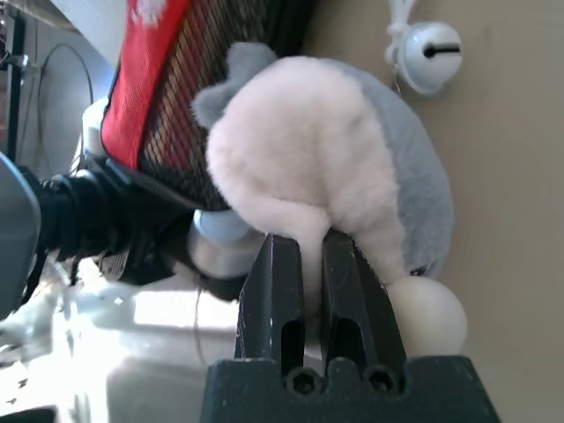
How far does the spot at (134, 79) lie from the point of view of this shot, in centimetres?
Maybe 16.1 cm.
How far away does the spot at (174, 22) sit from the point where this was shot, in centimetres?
14.4 cm.
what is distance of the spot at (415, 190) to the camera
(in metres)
0.104 m, roughly.
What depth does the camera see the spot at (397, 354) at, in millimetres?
That's 72 mm.
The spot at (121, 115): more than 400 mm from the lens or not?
no
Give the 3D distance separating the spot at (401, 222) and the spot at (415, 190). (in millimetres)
Somewhere around 10 mm.
